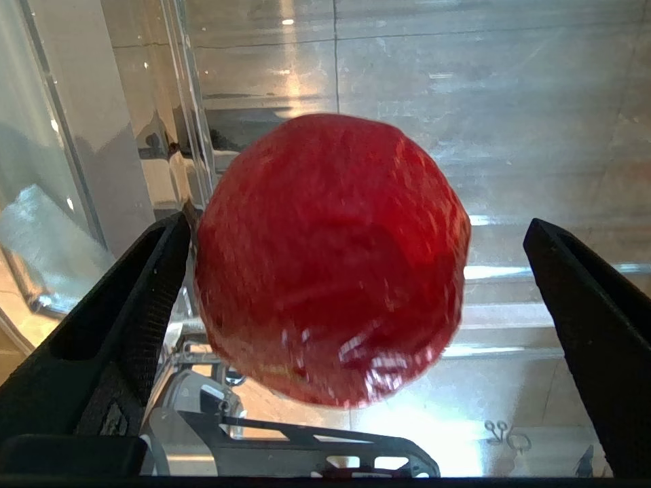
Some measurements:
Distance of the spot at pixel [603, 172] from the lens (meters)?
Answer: About 1.002 m from the camera.
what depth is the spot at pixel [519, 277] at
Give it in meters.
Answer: 1.128 m or so.
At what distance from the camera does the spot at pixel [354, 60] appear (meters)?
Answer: Approximately 0.934 m.
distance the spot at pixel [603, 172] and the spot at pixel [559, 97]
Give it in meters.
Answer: Just about 0.211 m.
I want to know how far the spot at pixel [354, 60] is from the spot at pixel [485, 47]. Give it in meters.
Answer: The distance is about 0.271 m.
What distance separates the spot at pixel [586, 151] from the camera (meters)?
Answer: Close to 0.984 m.
